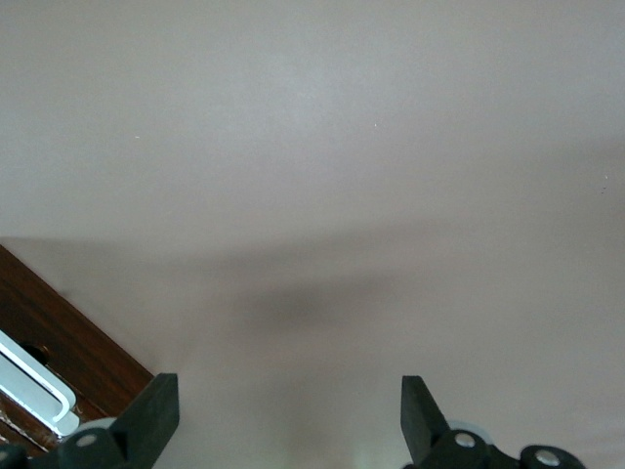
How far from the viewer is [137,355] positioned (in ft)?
1.964

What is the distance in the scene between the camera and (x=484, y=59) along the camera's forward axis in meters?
0.498

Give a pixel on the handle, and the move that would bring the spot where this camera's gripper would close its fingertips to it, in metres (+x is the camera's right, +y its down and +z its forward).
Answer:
[34, 389], offset (-0.299, 0.114, 0.255)

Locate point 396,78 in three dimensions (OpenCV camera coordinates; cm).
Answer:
(10.9, -21.4, 50.2)

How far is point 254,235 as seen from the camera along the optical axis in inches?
21.76

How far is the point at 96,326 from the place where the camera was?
0.578 meters

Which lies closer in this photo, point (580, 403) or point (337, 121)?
point (337, 121)

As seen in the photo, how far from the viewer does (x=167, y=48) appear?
0.487 m

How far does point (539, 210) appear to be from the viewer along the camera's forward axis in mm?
554

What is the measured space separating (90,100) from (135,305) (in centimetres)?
29.8

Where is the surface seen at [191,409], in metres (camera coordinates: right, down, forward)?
(-0.206, 0.283, 0.628)

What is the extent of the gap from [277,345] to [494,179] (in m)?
0.409

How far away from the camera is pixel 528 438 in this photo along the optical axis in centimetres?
65.4

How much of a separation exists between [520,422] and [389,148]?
1.707 feet

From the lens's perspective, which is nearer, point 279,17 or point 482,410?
point 279,17

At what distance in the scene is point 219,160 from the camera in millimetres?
524

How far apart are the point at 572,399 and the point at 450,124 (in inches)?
19.98

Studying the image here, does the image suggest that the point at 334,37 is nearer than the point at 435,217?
Yes
